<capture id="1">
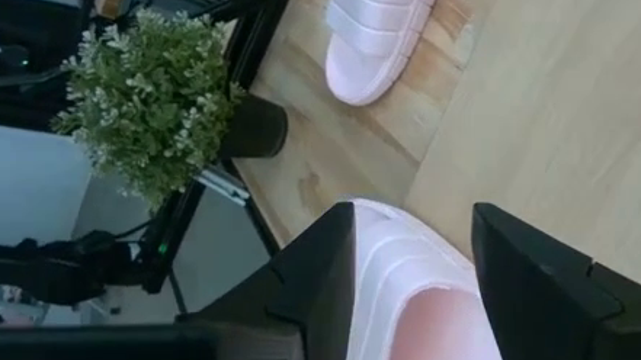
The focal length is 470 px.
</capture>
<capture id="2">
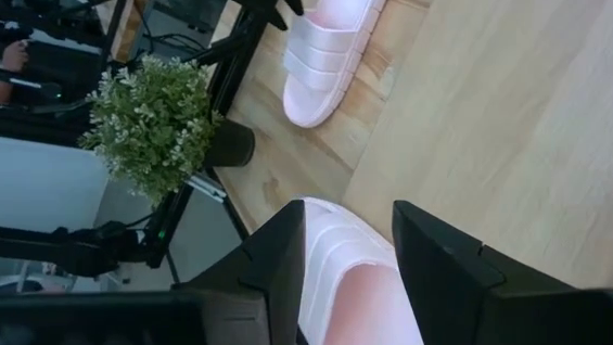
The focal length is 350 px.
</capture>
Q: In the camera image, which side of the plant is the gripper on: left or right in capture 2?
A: right
